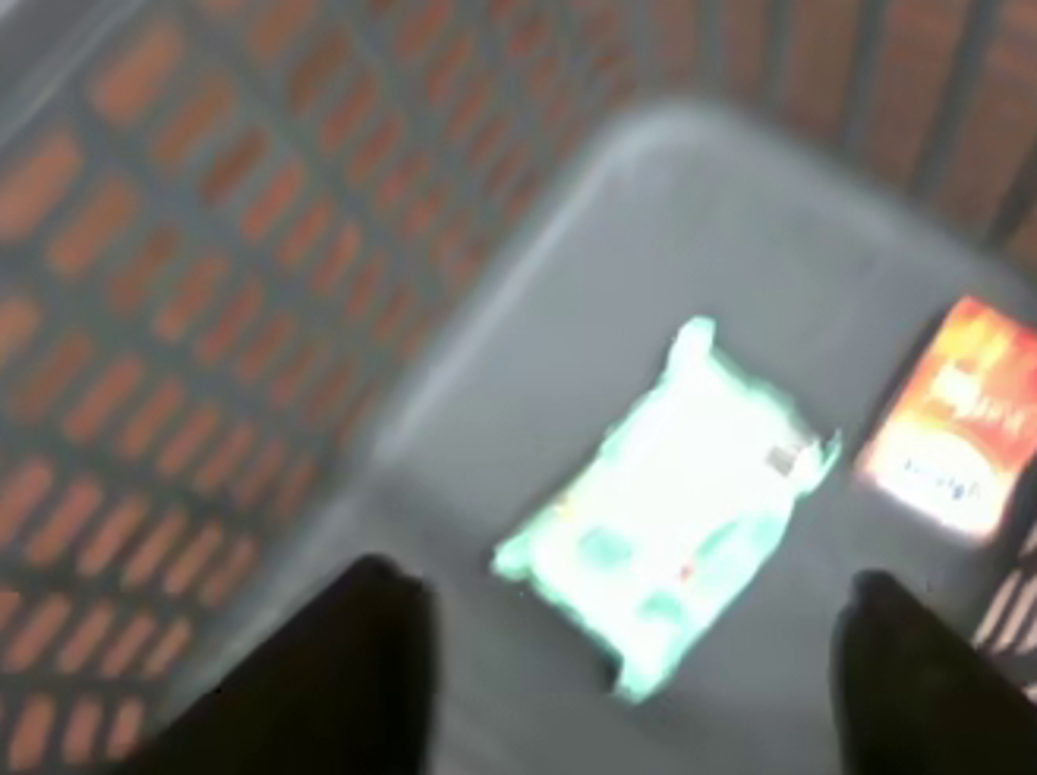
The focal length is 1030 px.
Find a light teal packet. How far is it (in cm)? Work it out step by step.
Location: (666, 511)
Endpoints: (574, 623), (773, 386)
Span in the image = sqrt((773 - 574)**2 + (623 - 386)**2) = 309 px
True span ~ 11.5 cm
Distance from the camera = focal length * true span / span in the image = 1030 * 11.5 / 309 = 38.3 cm
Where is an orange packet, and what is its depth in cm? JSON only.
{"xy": [972, 411], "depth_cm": 36.0}
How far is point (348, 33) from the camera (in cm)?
30.3
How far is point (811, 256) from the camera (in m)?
0.416
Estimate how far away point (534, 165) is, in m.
0.428
